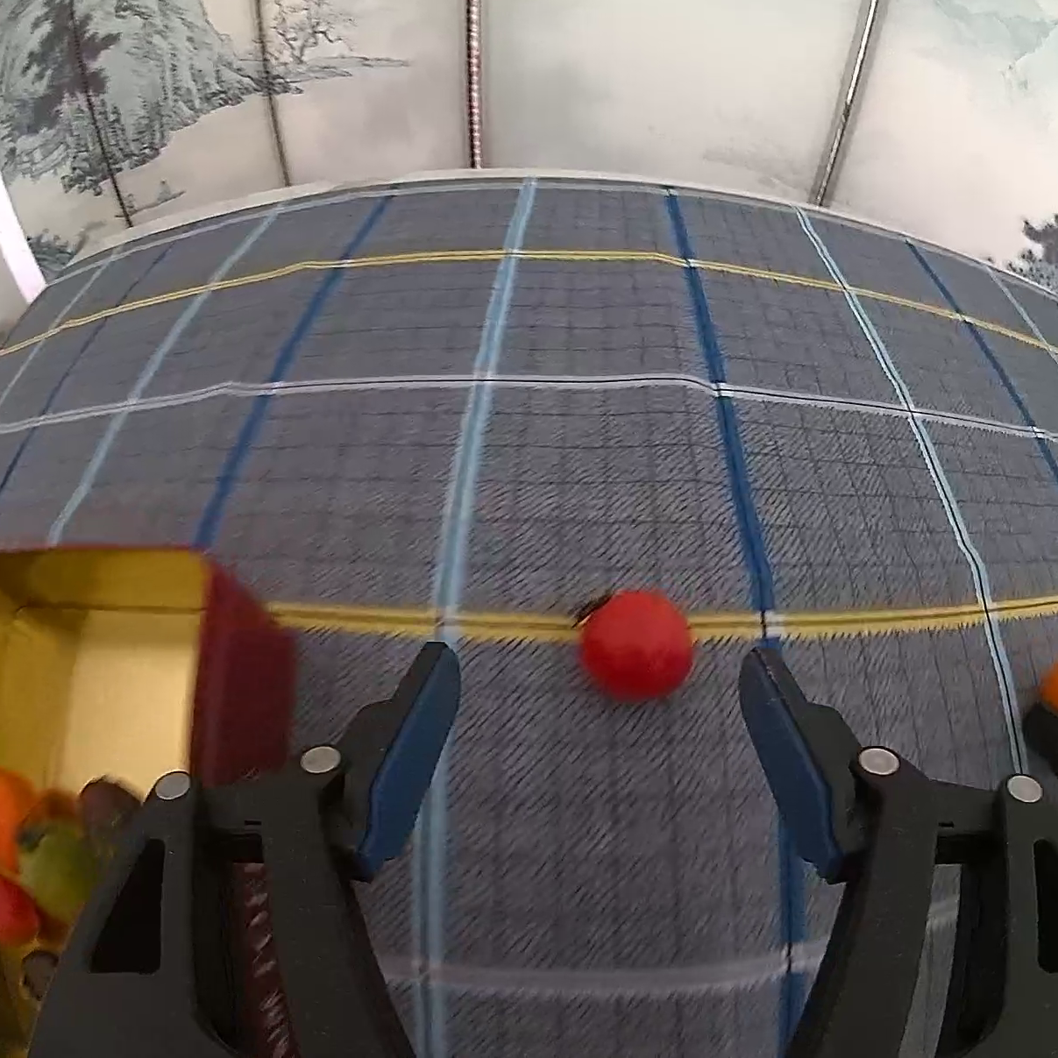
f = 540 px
is the red tomato at <636, 640> thinner than 1 cm across
True or false?

false

How far from the camera would you say the red tomato at <636, 640> is in centimetres? A rough figure will do. Leave out the unit.

14

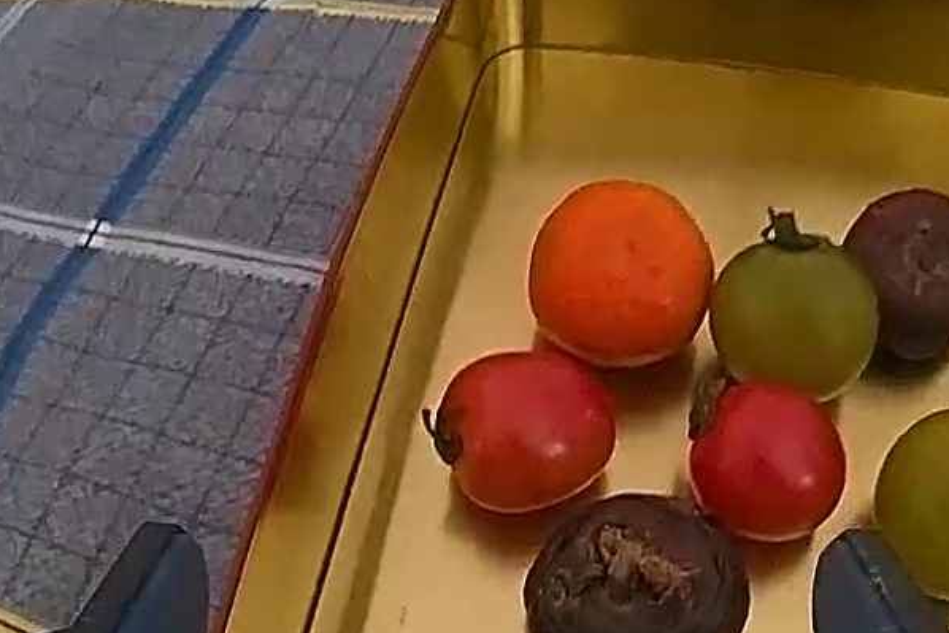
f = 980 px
is the small red tomato at <522, 432> thinner than 5.4 cm across
True or false?

true

How far from the camera would you say the small red tomato at <522, 432> is in centimetres? A rough figure will do. Leave out the unit.

18

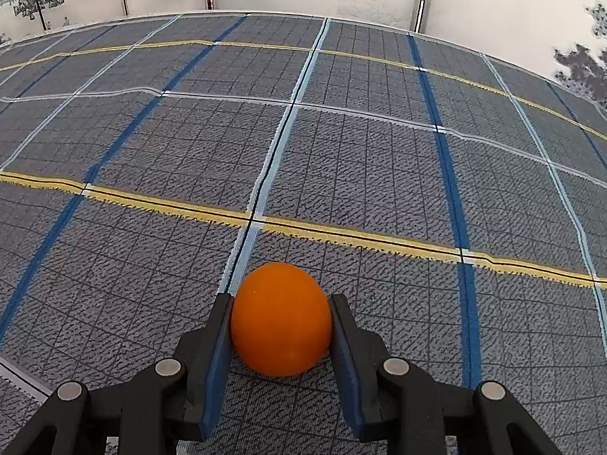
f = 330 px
How far from the camera would you say the orange at <282, 317> is in centimetres? A rough figure will do. Leave out the unit.

10

